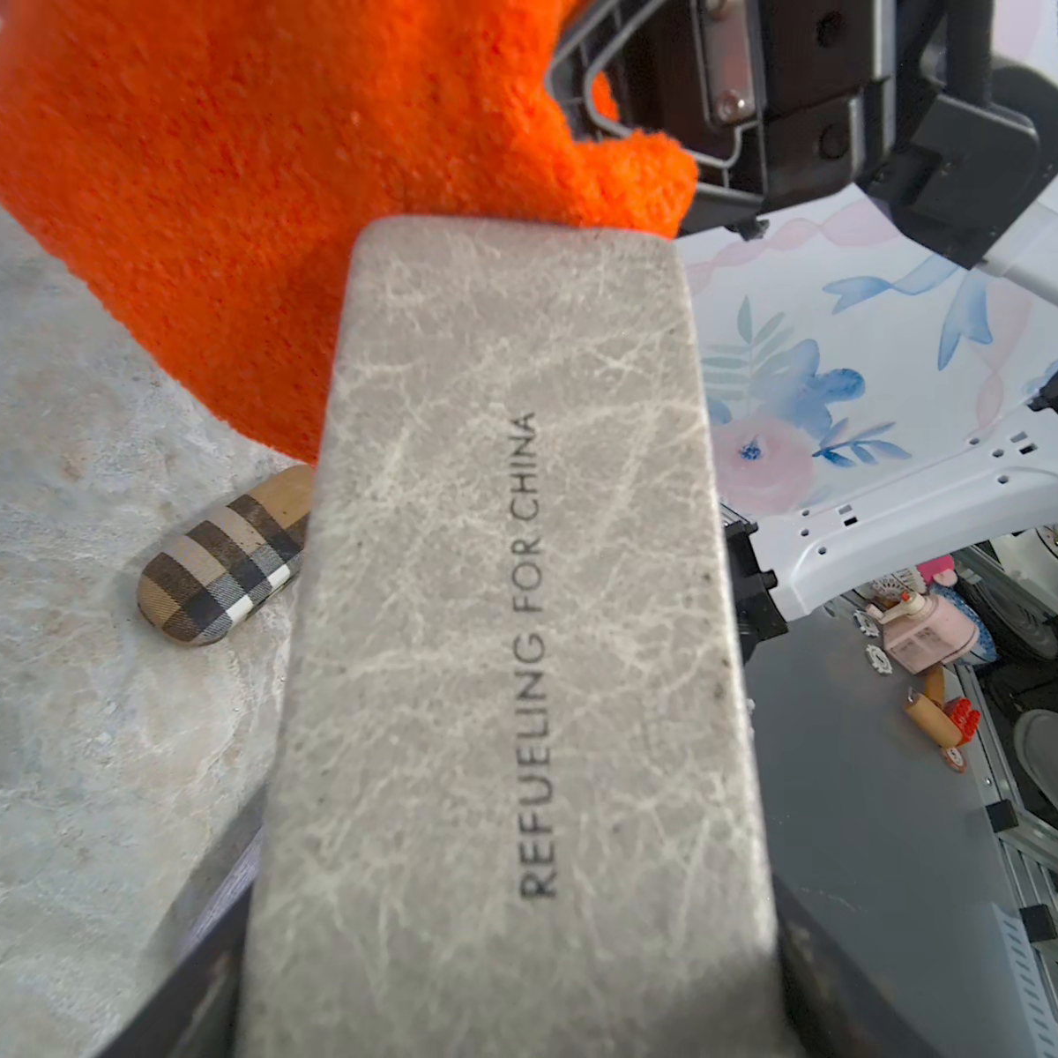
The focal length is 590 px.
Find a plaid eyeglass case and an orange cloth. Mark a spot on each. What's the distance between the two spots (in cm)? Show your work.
Plaid eyeglass case: pixel (225, 576), depth ≈ 36.6 cm
Orange cloth: pixel (251, 182), depth ≈ 13.2 cm
Offset across the image ≈ 15.4 cm
Depth offset = 36.6 - 13.2 = 23.4 cm
Distance = √(offset across the image² + depth offset²) = √(15.4² + 23.4²) = 28.0 cm
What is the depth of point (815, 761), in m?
0.59
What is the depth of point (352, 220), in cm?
13.0
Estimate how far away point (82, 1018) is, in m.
0.26
